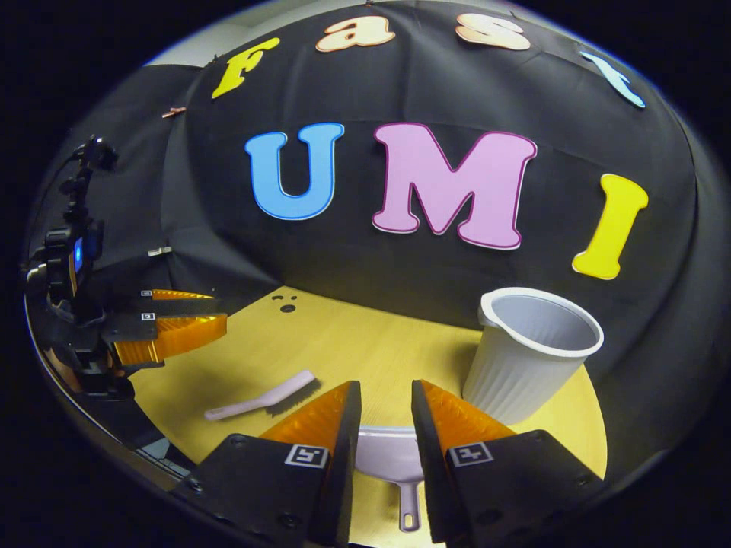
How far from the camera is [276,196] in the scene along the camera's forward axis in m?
0.568

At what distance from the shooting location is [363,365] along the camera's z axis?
1.671ft

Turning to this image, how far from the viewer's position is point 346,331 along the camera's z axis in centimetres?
61.9

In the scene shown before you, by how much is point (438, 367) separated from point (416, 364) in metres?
0.054

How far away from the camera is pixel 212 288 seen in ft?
2.340

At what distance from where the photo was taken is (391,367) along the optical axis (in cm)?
50.4

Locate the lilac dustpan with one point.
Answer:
[390, 460]

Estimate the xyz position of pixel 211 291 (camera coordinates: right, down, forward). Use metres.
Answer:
(-0.536, 0.066, 0.719)

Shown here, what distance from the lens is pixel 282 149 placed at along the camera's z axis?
1.618ft

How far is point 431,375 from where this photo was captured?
0.475m

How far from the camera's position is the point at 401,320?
2.204ft

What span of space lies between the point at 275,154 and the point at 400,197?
331mm

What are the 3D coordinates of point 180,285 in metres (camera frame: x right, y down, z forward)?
(-0.660, 0.038, 0.676)

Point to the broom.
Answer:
(268, 396)

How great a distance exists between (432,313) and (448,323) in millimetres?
58

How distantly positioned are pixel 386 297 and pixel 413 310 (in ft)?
0.278

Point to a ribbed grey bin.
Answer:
[534, 350]
